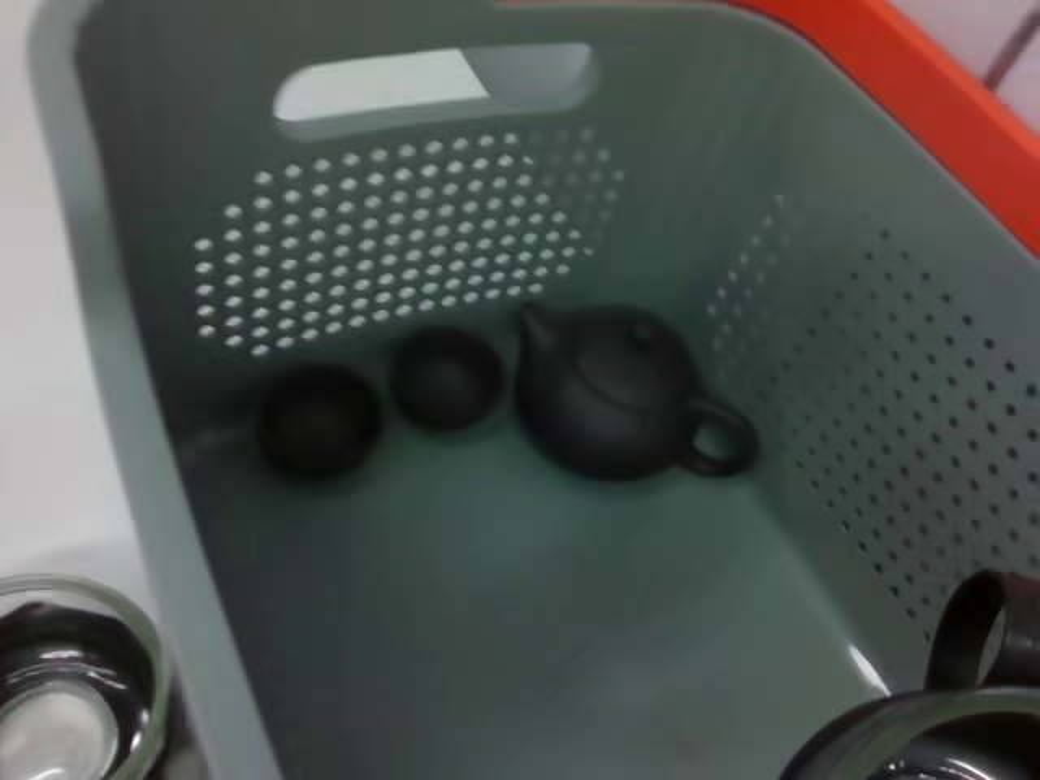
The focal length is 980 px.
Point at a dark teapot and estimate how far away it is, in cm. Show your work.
Pixel: (611, 405)
Opposite edges: (636, 478), (639, 310)
Size in pixels = √((639 - 636)² + (478 - 310)²) = 168 px
Physical size ≈ 7.1 cm
Distance from the camera = focal length × physical size / size in pixels = 980 × 7.1 / 168 = 41.4 cm
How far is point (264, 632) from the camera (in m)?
0.35
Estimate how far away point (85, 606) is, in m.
0.30
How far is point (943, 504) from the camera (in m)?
0.35
